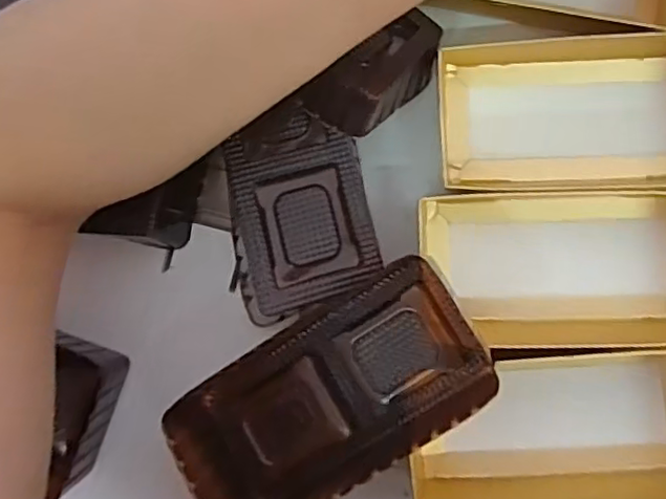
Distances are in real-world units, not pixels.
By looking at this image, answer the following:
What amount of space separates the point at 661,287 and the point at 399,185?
11.8 centimetres

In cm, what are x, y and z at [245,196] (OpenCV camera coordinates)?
(-3.2, -2.3, 25.4)

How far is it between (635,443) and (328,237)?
15.4 cm

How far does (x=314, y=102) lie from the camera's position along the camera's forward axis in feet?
0.82

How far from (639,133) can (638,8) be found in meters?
0.06

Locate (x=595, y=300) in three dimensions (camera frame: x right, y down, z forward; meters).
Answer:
(0.113, 0.020, 0.269)

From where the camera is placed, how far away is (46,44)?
19.0 cm

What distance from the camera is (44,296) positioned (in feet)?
0.70

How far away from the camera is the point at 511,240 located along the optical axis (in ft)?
0.89

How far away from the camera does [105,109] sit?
203 mm

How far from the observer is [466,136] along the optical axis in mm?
269

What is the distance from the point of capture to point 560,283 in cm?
27.1

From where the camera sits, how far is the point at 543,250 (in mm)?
271

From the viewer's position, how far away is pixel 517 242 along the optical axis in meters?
0.27

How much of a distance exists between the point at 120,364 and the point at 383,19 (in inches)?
6.89

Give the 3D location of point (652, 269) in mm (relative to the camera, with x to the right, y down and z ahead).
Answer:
(136, 7, 260)

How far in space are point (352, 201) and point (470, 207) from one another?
5.3 cm
